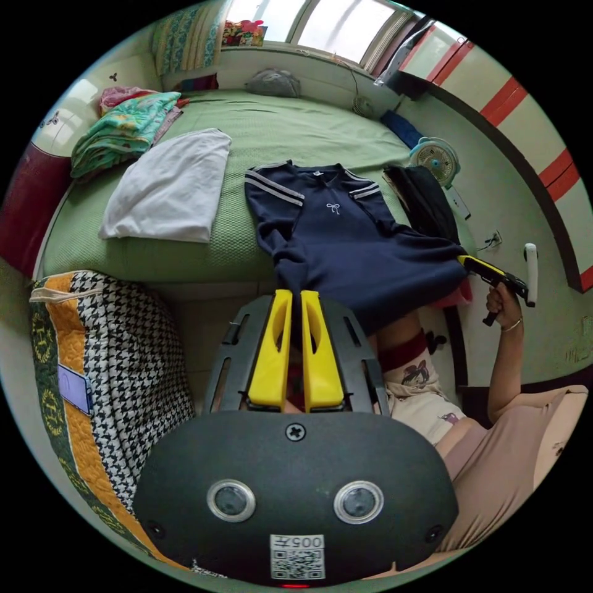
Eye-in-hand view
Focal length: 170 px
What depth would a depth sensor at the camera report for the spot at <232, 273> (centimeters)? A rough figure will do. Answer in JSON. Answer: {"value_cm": 41}
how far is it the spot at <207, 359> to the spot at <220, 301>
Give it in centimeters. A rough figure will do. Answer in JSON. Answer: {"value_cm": 28}
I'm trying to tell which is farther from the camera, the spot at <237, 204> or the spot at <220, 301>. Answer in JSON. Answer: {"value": "spot at <220, 301>"}
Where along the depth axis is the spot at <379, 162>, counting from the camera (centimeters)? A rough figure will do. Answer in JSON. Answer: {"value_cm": 62}
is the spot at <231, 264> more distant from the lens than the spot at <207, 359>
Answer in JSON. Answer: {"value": false}
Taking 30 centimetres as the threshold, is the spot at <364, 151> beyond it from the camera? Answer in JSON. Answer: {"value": true}
